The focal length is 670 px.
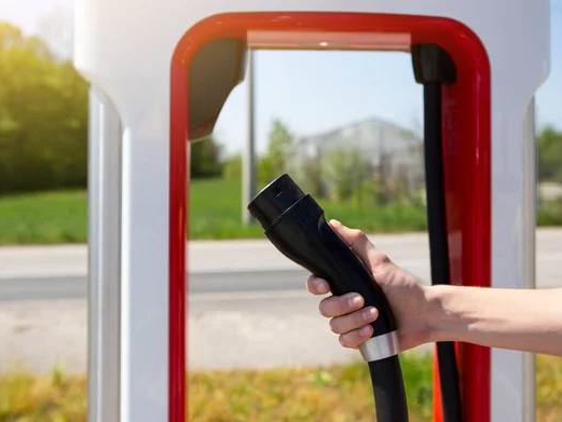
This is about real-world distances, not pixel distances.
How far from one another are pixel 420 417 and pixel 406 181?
33.2ft

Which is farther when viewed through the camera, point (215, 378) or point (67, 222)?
point (67, 222)

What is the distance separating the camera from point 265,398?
10.9ft

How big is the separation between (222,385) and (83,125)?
29.7 feet

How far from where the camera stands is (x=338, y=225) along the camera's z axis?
805 mm

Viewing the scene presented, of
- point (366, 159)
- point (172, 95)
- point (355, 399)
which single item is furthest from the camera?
point (366, 159)

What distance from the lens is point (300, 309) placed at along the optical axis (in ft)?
18.9

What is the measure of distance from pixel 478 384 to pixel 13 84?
15101 mm

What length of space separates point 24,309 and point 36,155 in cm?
956

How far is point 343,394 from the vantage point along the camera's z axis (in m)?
3.42

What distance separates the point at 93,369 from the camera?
0.87m

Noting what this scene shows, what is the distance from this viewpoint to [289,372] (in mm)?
3802

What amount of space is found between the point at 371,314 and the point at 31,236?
10.0m

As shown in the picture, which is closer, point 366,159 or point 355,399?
point 355,399

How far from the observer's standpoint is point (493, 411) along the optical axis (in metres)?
0.88

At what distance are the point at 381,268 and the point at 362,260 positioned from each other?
0.09 feet

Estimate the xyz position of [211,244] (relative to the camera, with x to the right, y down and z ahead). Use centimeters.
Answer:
(-101, 49, 980)

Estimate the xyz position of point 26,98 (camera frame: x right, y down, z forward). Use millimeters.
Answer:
(-5389, -2375, 14204)

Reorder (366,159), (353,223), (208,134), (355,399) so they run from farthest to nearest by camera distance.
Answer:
(366,159), (353,223), (355,399), (208,134)

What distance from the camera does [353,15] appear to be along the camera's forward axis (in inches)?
33.3

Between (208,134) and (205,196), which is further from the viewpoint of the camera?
(205,196)

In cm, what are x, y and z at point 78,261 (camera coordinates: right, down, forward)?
(-256, 64, 845)

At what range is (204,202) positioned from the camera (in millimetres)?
13910
